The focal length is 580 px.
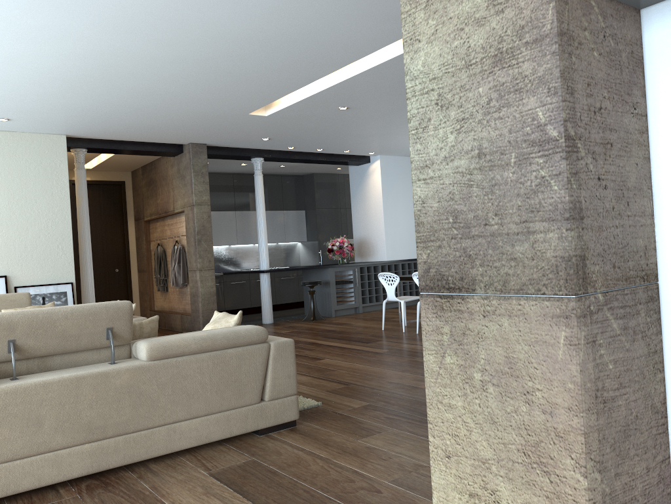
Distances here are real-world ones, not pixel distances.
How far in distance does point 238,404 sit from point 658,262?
8.86ft

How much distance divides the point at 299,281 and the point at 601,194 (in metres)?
11.5

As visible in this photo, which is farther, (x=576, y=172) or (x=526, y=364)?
(x=526, y=364)

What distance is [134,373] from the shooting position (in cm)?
326

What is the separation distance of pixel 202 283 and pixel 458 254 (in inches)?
307

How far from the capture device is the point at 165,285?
33.9ft

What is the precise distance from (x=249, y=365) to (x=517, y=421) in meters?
2.45

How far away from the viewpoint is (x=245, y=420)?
365 cm

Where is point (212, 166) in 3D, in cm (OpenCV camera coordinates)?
(-240, -167, 1133)

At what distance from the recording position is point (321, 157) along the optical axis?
10815 mm

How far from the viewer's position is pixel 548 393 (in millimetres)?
1401

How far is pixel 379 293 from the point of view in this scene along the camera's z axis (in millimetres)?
11291

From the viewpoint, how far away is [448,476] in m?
1.68

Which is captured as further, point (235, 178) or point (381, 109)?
point (235, 178)

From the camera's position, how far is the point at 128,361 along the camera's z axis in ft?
11.1

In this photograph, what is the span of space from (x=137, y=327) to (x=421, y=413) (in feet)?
6.48

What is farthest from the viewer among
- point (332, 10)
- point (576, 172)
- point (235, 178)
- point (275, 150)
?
point (235, 178)

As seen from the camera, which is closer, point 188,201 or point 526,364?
point 526,364

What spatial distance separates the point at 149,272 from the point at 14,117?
4487 millimetres

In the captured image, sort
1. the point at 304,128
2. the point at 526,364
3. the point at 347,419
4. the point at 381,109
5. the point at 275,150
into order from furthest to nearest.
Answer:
the point at 275,150 > the point at 304,128 > the point at 381,109 > the point at 347,419 > the point at 526,364

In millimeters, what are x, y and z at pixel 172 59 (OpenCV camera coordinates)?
(-1487, -1749, 5285)

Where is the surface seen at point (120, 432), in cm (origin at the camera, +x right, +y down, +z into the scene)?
(-119, 99, 320)

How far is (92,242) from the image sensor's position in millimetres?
10935
